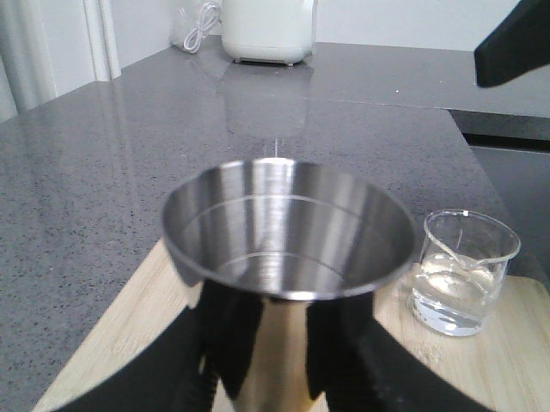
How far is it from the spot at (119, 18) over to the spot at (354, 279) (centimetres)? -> The distance is about 89.6 centimetres.
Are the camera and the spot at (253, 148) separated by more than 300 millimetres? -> yes
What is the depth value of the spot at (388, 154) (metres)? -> It's about 0.536 metres away.
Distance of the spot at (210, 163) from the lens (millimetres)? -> Around 491 millimetres.
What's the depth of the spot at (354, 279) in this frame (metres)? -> About 0.092 metres.
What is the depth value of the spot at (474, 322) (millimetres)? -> Maybe 250 millimetres.
